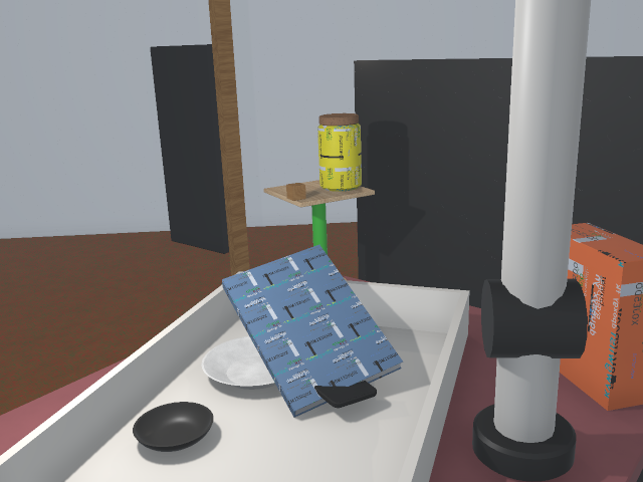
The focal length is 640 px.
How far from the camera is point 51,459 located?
69.6 centimetres

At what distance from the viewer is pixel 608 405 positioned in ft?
2.65

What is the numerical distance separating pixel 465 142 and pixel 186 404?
73.3 cm

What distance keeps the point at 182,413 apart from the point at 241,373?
0.13m

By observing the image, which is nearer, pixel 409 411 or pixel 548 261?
pixel 548 261

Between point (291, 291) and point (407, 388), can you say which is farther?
point (291, 291)

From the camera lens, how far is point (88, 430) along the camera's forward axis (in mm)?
753

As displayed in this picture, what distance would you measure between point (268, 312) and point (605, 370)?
1.464ft

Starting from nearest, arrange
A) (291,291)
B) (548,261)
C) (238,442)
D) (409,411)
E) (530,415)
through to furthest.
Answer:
(548,261)
(530,415)
(238,442)
(409,411)
(291,291)

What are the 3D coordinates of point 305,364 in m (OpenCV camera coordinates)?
(-0.021, 0.163, 0.853)

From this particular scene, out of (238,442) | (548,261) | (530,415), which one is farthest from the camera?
(238,442)

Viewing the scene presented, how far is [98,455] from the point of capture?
75.7 cm

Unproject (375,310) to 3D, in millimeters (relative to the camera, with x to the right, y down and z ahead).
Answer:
(89, 115, 1064)

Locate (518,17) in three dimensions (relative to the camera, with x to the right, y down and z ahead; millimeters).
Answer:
(181, -205, 590)

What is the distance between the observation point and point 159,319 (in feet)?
8.69

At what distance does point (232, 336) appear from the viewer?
1051 mm

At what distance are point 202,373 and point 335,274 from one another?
0.24m

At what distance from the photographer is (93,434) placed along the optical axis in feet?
2.50

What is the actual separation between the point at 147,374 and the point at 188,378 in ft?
0.26

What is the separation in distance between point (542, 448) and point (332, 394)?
0.843 ft

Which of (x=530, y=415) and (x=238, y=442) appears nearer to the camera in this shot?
(x=530, y=415)

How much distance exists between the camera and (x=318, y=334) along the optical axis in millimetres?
886

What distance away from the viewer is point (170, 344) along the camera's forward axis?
913 millimetres
